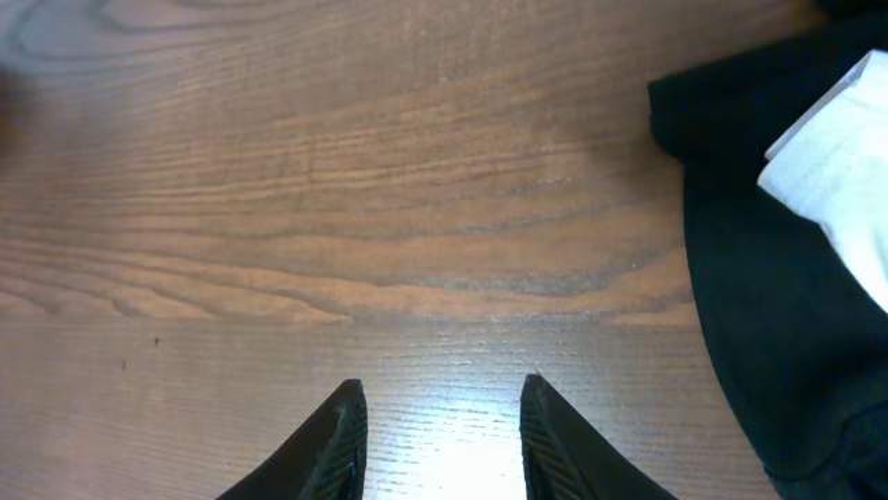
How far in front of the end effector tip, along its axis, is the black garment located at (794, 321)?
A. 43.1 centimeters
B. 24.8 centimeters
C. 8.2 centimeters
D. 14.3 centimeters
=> C
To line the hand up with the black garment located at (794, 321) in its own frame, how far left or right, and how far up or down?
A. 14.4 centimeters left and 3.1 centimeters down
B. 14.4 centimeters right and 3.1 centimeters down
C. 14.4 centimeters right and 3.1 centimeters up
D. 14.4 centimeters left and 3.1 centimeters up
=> B
